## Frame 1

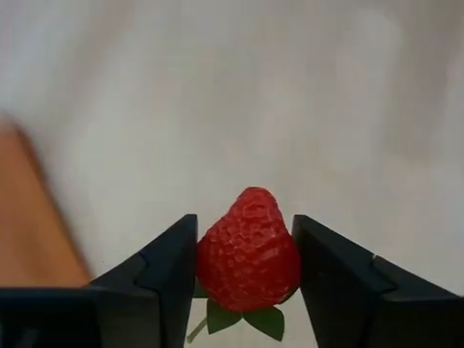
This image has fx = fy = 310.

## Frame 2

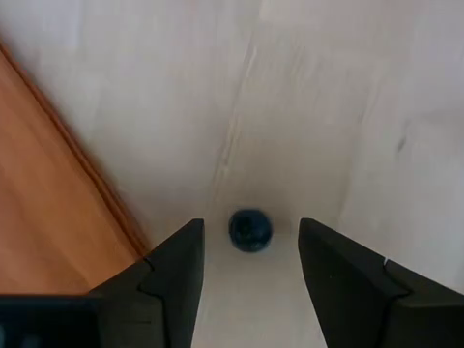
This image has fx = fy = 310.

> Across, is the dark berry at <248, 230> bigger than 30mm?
No.
